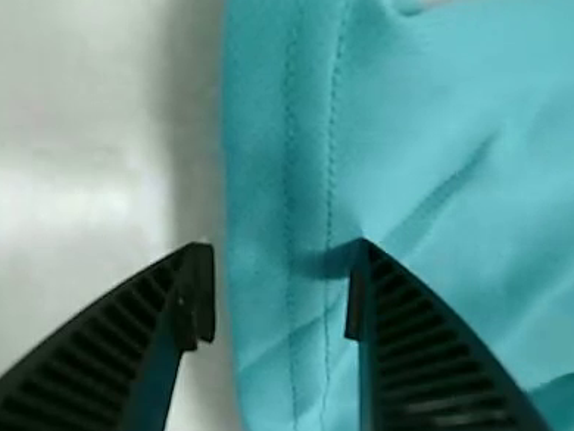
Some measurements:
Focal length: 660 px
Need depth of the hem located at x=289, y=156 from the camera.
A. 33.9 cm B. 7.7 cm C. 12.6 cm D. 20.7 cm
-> C
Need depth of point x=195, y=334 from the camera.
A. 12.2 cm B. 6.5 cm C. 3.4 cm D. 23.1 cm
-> A
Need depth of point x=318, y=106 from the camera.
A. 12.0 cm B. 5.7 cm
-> A
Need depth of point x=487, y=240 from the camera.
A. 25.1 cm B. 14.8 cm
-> B
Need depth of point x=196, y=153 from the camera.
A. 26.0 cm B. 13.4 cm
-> B
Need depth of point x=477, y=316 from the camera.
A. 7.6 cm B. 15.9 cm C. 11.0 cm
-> B
